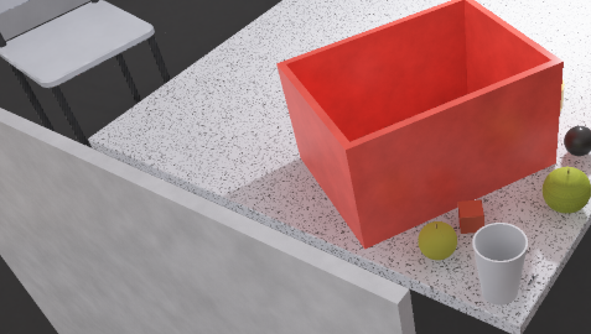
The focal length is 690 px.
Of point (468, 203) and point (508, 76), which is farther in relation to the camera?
point (508, 76)

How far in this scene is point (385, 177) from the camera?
1.10 meters

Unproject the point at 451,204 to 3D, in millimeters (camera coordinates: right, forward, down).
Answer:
(276, 1198, 66)

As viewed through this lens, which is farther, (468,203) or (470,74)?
(470,74)

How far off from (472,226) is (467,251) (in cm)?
4.6

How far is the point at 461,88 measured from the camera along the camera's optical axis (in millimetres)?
1445

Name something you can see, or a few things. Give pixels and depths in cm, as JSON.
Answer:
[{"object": "cup", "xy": [499, 274], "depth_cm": 97.0}, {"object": "cube", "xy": [471, 215], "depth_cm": 113.0}, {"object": "ball", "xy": [579, 140], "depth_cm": 121.1}]

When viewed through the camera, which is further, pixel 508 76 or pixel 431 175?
pixel 508 76

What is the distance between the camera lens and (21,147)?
3.256 ft

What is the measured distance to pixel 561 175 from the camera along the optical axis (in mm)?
1113

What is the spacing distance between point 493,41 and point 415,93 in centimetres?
20.0

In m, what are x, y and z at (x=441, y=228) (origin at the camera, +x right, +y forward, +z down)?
(0.236, 1.097, 0.098)

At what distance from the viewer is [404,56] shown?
1.35m

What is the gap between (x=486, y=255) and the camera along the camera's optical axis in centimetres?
103.5

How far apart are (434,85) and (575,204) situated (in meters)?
0.43

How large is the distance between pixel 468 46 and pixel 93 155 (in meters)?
0.81

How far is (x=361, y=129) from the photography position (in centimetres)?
140.6

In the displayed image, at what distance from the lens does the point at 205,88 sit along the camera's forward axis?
66.11 inches
